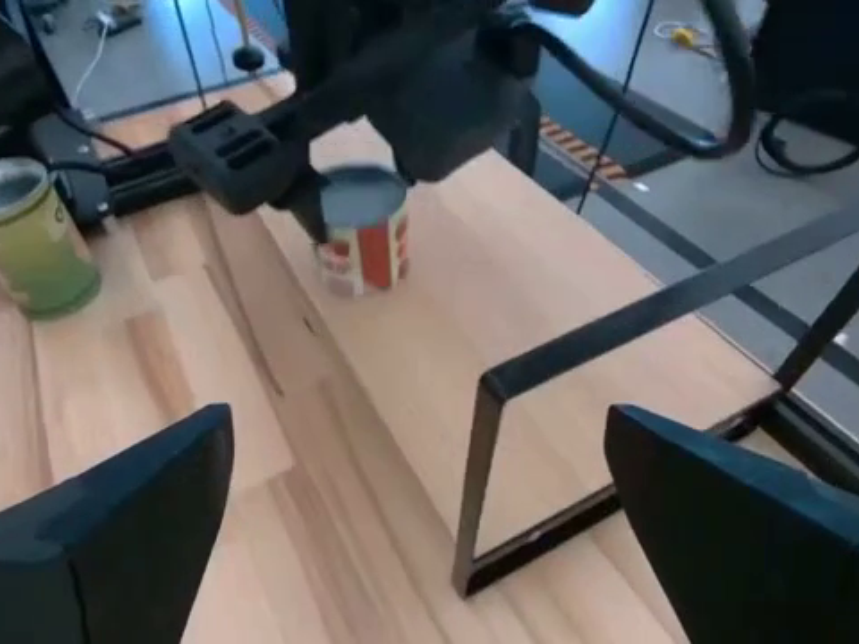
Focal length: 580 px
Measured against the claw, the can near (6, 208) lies left.
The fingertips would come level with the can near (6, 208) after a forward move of 11.1in.
